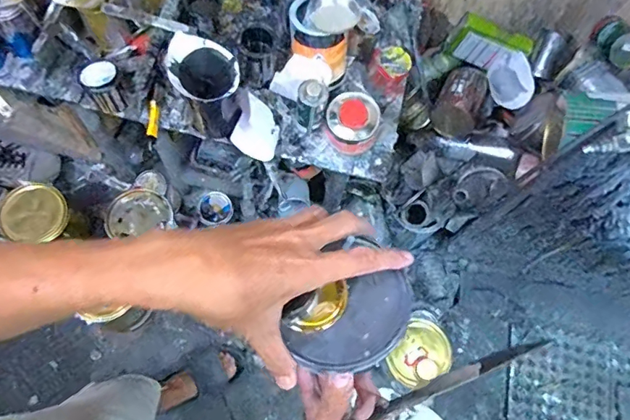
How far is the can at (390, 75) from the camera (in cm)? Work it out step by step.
Edge pixels: (390, 45), (390, 99)
Real size ≈ 10.7 cm
Size in the image = 99 - 45 = 54 px
Focal length ≈ 470 px
Distance = focal length · real size / size in the image = 470 · 10.7 / 54 = 93.1 cm
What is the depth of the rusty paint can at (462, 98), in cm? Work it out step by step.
Edge pixels: (474, 67), (444, 137)
Real size ≈ 18.7 cm
Size in the image = √((474 - 444)² + (137 - 67)²) = 76 px
Distance = focal length · real size / size in the image = 470 · 18.7 / 76 = 115.6 cm
